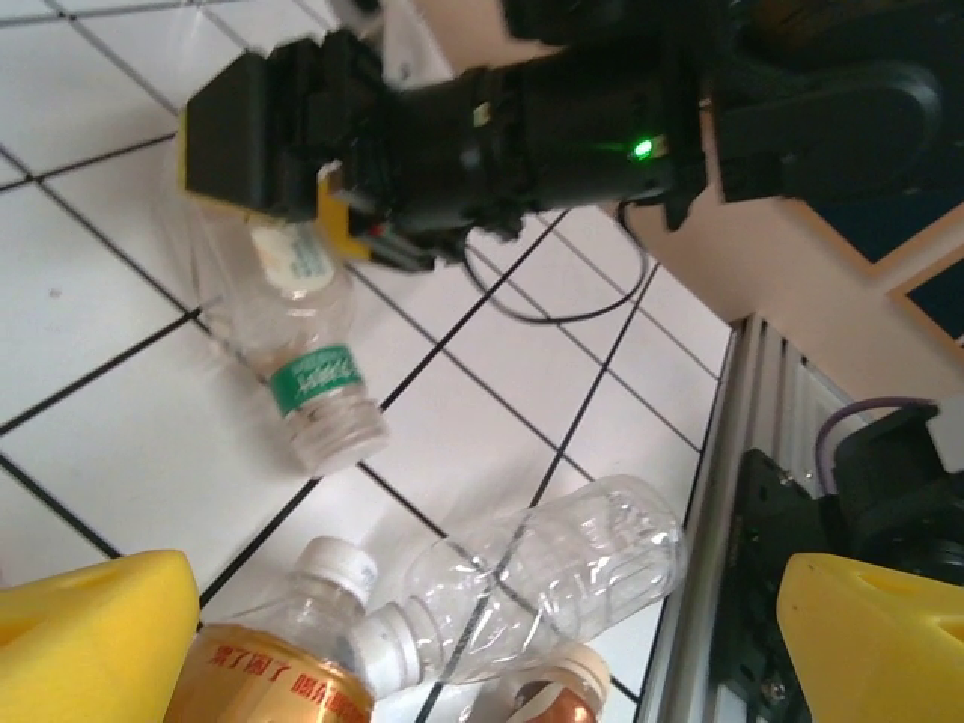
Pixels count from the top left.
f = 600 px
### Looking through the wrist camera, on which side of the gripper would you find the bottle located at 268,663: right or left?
Left

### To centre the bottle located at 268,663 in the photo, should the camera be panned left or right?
Left

